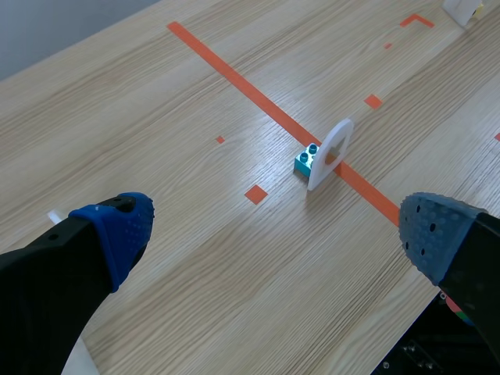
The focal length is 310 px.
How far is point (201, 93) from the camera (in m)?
0.429
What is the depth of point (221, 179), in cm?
37.0
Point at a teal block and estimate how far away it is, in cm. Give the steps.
Pixel: (305, 159)
Edge pixels: (300, 172), (309, 145)
Size in pixels = sqrt((309 - 300)^2 + (172 - 145)^2) = 28 px
Physical size ≈ 3.4 cm
Distance from the camera = focal length * physical size / size in pixels = 310 * 3.4 / 28 = 37.6 cm
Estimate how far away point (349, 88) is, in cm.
43.1
